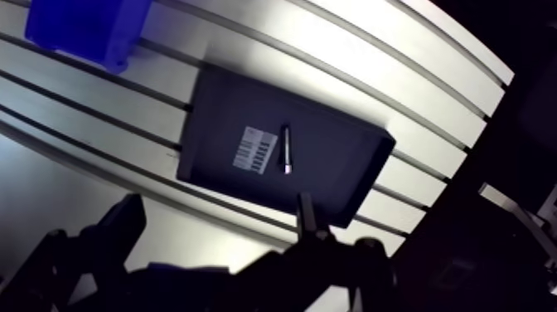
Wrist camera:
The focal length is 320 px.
### How much distance lies between the white barcode label at (x=258, y=142) and the dark tray at (x=341, y=145), point to point?
(A) 9.2 cm (B) 5.0 cm (C) 2.7 cm (D) 1.5 cm
A

### Before I do anything, I need to know how wide the white barcode label at (x=258, y=142) is.
(A) 6.4 cm (B) 3.5 cm
B

### From where this photo was taken, how far away is the dark tray at (x=341, y=145)?
(A) 17.1 cm (B) 8.4 cm (C) 34.9 cm (D) 71.4 cm
C

### In this picture, how far from the camera is the white barcode label at (x=258, y=142)?
(A) 34.5 cm (B) 18.5 cm
A

